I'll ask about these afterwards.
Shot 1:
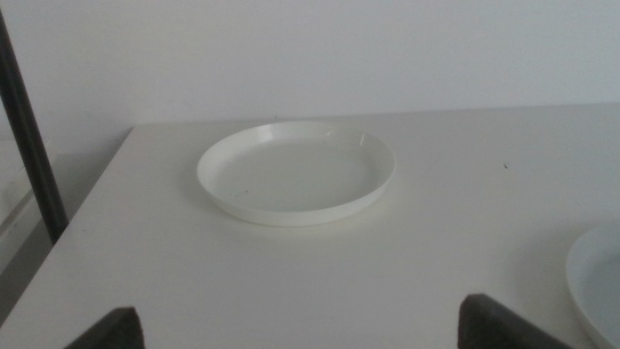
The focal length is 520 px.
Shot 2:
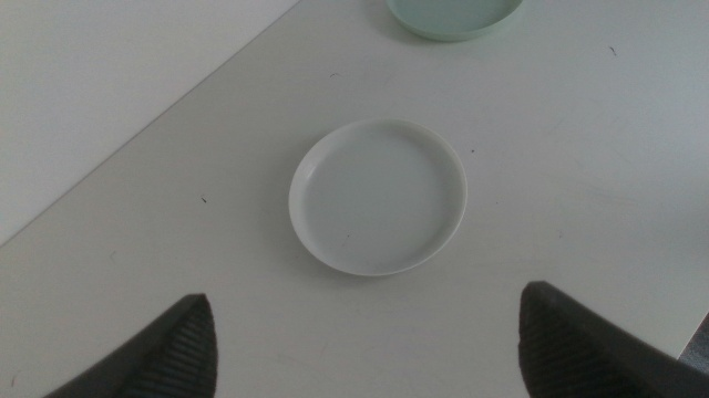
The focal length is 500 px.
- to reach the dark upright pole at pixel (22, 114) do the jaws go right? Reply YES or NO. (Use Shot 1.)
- NO.
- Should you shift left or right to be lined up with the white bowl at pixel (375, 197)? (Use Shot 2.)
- Going by the photo, right.
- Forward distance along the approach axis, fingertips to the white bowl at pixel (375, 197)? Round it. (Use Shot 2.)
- About 41 cm, forward only.
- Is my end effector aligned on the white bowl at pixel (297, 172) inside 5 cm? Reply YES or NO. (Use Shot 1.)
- NO.
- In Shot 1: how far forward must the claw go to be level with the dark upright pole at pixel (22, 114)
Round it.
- Looks like 30 cm.
